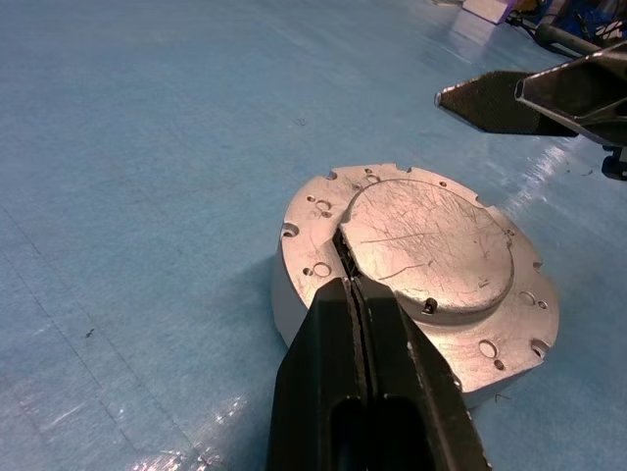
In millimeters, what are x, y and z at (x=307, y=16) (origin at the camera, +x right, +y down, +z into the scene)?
(-6, -256, 434)

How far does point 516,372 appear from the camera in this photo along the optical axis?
10.4 cm

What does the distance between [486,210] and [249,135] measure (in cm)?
13.5

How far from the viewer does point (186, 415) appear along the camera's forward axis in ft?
0.35

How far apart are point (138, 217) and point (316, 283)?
0.279 feet

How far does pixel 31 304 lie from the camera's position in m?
0.12

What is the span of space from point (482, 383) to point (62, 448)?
10.7 centimetres

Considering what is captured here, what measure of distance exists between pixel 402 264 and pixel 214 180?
0.349ft

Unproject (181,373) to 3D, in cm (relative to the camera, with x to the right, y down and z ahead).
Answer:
(-3.9, 4.0, 11.6)

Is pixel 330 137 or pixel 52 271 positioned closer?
pixel 52 271

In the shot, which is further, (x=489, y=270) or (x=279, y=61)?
(x=279, y=61)

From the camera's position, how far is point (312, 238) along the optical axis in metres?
0.12

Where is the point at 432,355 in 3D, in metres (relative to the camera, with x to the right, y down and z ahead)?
(0.022, 0.021, 0.069)

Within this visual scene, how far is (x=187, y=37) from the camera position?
0.30 meters

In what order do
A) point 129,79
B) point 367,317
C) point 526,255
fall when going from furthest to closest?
point 129,79 → point 526,255 → point 367,317

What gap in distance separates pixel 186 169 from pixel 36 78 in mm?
101

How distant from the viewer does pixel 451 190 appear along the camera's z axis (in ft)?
0.50

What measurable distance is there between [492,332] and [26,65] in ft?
0.84

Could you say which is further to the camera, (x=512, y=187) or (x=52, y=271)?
(x=512, y=187)

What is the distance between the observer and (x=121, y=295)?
127mm

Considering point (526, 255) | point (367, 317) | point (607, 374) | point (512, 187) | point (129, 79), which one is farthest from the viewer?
point (512, 187)

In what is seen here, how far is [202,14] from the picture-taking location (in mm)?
346

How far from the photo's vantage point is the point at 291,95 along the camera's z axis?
0.27 metres
